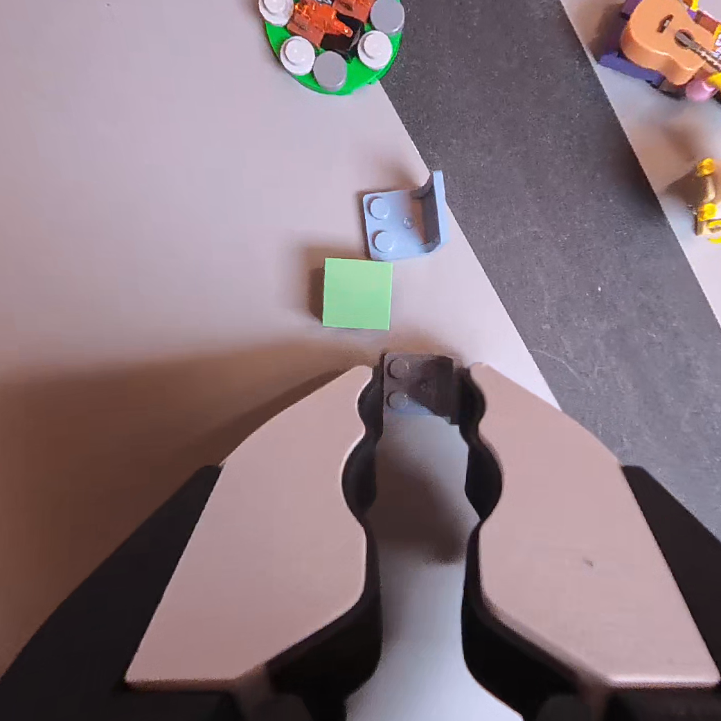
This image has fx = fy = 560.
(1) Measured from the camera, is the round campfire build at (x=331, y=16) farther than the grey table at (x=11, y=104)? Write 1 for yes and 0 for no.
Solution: 0
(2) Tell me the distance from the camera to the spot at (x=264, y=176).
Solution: 14.7 centimetres
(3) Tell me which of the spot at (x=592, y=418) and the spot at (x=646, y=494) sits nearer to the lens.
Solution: the spot at (x=646, y=494)
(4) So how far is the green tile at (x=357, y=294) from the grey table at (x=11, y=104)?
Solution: 9.4 centimetres
